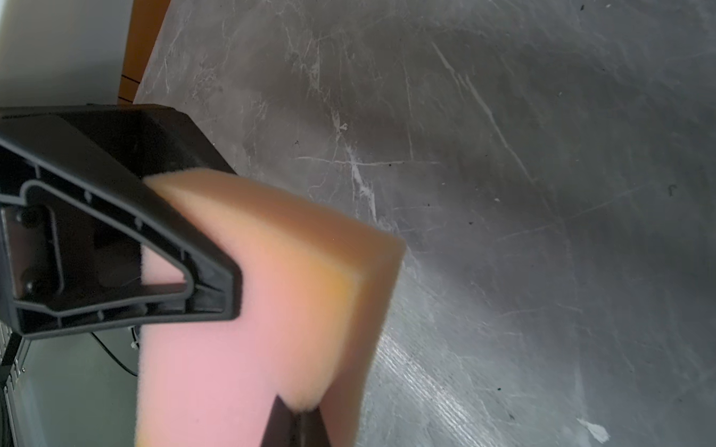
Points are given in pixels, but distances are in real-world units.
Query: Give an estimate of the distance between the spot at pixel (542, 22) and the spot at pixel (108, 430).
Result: 0.634 m
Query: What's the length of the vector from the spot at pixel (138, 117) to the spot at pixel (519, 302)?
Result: 0.233 m
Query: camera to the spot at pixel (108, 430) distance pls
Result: 0.450 m
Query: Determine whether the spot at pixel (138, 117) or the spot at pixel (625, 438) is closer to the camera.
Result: The spot at pixel (138, 117)
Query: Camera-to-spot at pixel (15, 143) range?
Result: 0.078 m
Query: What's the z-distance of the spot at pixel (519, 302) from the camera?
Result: 0.244 m
